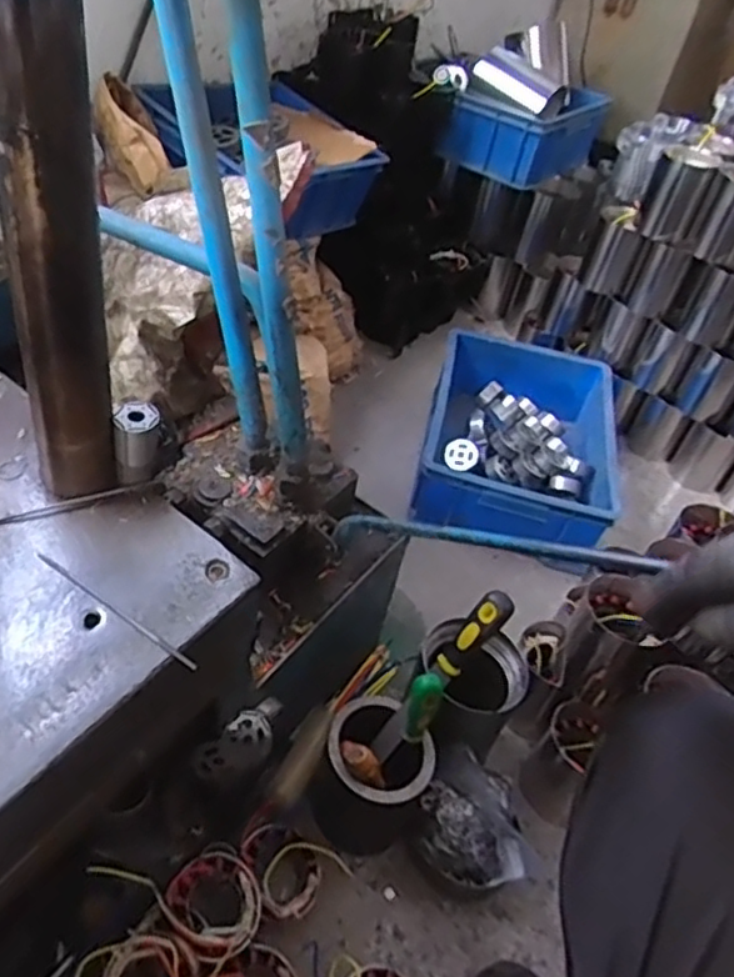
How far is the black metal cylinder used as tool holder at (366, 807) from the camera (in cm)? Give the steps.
Edges: (397, 701), (329, 843)
Physical span: about 17.5 cm
Apparent span = sqrt((397 - 329)^2 + (843 - 701)^2) = 157 px
Focal length: about 750 px
Depth = focal length * physical span / apparent span = 750 * 17.5 / 157 = 83.6 cm
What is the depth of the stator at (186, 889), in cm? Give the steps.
Edges: (217, 847), (217, 963)
Physical span: about 11.6 cm
Apparent span = 963 - 847 = 116 px
Depth = focal length * physical span / apparent span = 750 * 11.6 / 116 = 75.0 cm
